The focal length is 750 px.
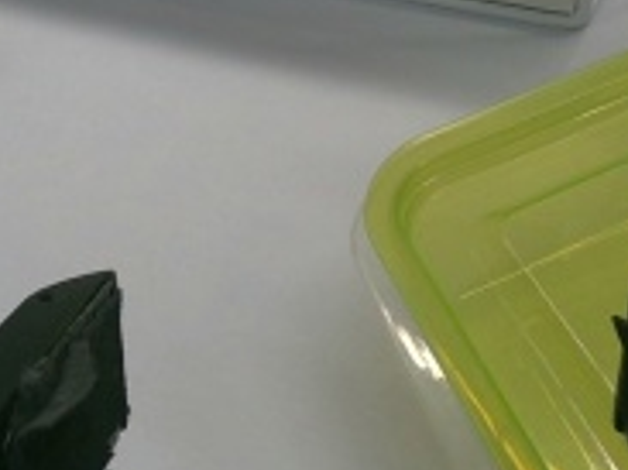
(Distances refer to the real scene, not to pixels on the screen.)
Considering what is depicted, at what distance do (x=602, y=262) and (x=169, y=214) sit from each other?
12.9cm

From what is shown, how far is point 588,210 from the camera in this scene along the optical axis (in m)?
0.209

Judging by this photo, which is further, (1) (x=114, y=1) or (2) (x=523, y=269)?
(1) (x=114, y=1)

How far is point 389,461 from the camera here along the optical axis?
17.9 centimetres

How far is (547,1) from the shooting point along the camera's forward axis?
0.820 feet

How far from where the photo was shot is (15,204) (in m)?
0.251

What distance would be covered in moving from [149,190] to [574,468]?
0.500 ft

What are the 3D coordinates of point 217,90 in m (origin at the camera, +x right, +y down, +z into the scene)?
(-0.034, -0.051, 0.267)

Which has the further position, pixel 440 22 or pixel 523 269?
pixel 440 22

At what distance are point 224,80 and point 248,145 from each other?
0.034 m

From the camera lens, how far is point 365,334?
20.0cm

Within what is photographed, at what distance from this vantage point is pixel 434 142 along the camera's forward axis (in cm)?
16.6

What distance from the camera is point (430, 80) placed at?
0.826ft

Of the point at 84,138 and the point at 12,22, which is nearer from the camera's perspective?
the point at 84,138

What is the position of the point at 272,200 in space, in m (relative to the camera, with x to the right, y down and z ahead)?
(-0.013, -0.010, 0.233)

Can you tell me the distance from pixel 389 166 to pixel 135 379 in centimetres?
9.4

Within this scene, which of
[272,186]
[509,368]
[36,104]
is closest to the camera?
[509,368]

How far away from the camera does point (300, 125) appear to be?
25.0 centimetres

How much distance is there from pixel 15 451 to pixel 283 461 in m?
0.125

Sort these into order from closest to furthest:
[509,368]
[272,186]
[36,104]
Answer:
[509,368] → [272,186] → [36,104]

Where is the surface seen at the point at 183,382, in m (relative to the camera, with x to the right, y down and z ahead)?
(-0.035, 0.040, 0.201)

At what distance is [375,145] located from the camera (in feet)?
0.784

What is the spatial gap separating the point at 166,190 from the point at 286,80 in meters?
0.059
